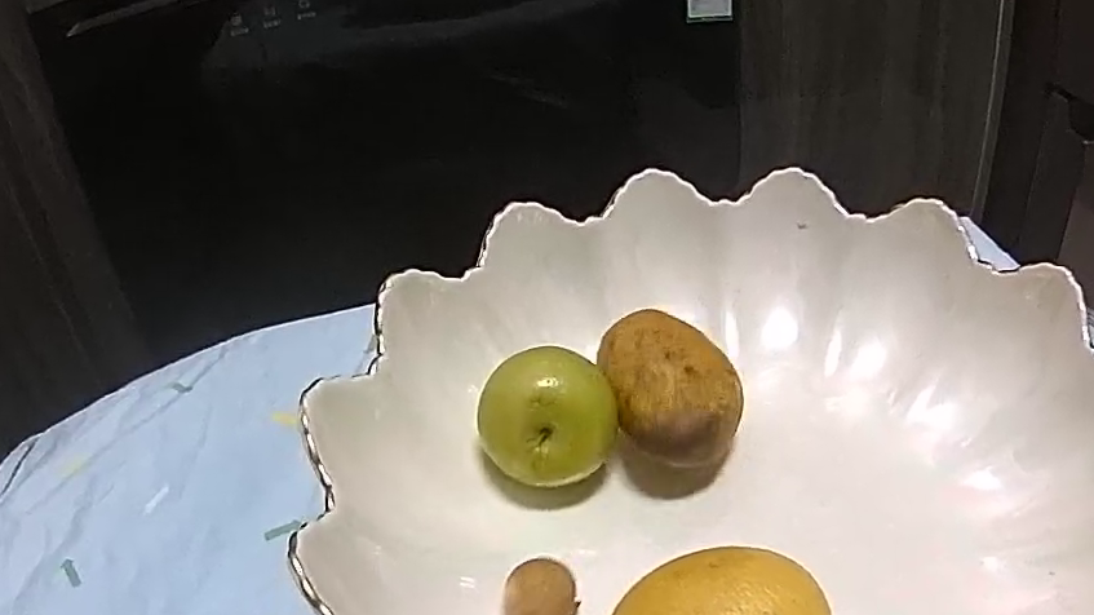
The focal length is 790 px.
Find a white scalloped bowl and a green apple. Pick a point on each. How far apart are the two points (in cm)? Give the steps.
White scalloped bowl: pixel (999, 474), depth ≈ 25.3 cm
Green apple: pixel (547, 416), depth ≈ 25.9 cm
Offset across the image ≈ 17.2 cm
Depth offset = 25.9 − 25.3 = 0.6 cm
Distance = √(offset across the image² + depth offset²) = √(17.2² + 0.6²) = 17.2 cm
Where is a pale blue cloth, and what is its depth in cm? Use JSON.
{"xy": [94, 526], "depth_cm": 29.8}
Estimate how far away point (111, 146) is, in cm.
59.6
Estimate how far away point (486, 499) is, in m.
0.277
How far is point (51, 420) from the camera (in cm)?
58.3
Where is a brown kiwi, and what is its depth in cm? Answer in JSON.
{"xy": [669, 390], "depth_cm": 26.9}
